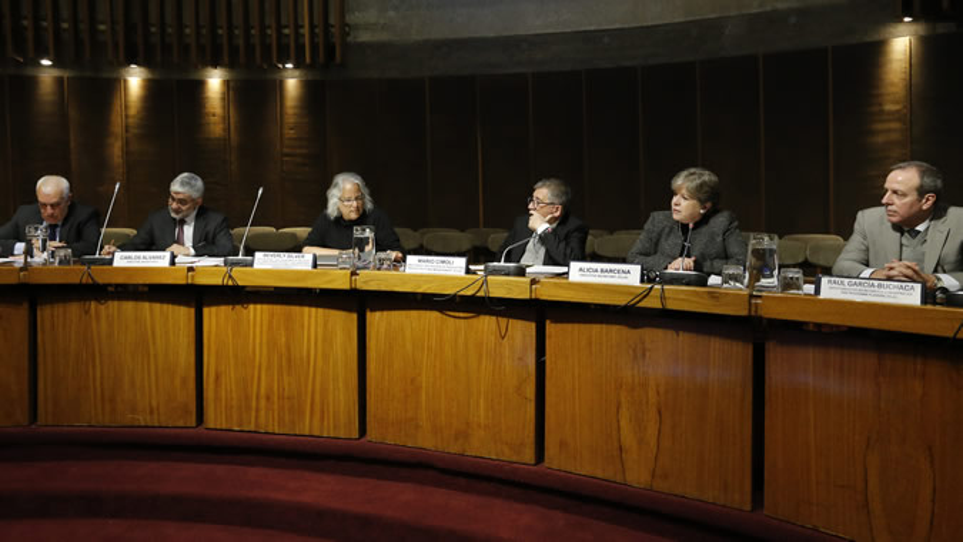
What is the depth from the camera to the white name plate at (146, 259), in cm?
286.3
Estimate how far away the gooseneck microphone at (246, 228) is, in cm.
282.8
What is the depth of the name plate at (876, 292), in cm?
180.8
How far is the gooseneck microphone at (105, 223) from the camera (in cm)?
285.7
